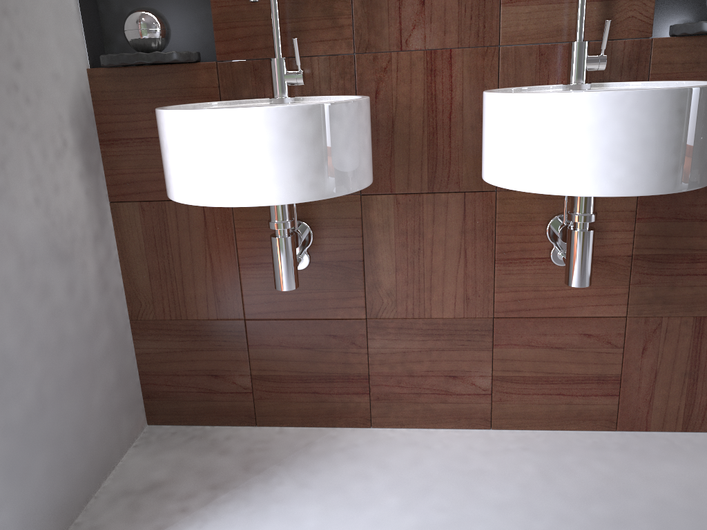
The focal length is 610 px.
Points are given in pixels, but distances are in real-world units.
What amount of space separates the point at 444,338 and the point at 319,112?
2.39ft

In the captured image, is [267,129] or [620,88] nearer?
[267,129]

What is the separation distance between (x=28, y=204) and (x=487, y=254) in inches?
39.4

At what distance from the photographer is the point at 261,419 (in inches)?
65.7

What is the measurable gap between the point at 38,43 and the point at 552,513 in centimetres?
145

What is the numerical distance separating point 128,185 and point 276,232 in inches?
17.5

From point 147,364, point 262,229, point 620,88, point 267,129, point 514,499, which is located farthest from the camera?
point 147,364

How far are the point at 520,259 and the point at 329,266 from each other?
46 cm

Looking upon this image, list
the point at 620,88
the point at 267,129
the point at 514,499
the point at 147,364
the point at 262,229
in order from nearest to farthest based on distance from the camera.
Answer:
the point at 267,129 < the point at 620,88 < the point at 514,499 < the point at 262,229 < the point at 147,364

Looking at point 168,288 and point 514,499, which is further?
point 168,288

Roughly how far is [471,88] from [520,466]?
888mm

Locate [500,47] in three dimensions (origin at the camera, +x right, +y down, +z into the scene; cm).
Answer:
(32, -47, 132)

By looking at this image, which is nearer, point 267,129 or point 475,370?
point 267,129

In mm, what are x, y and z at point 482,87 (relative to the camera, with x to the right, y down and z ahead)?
(285, -393, 1354)

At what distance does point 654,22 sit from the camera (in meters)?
1.38

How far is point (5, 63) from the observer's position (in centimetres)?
115

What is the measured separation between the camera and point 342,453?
5.07 ft

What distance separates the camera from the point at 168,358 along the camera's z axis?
1.64 m

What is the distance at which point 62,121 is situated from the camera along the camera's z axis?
1.33m

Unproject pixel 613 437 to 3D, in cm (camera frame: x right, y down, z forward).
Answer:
(66, 44, 155)

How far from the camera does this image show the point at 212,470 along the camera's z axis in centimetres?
150

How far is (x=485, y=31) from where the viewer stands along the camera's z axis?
51.9 inches

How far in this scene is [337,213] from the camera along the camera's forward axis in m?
1.47
